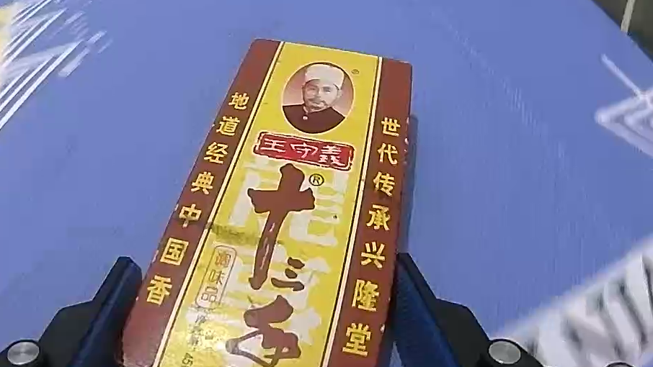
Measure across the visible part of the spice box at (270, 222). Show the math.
Actual size ≈ 5.7 cm
Edge pixels: (181, 193), (391, 261)
Apparent size = √((391 − 181)² + (261 − 193)²) = 221 px
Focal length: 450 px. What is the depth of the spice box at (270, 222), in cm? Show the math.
Distance from the camera = focal length × actual size / apparent size = 450 × 5.7 / 221 = 11.6 cm
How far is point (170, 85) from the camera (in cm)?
18.5
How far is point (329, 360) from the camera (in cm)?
8.9
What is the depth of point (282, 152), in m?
0.125
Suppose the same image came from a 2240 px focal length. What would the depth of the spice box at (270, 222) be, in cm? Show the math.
Distance from the camera = focal length × actual size / apparent size = 2240 × 5.7 / 221 = 57.8 cm
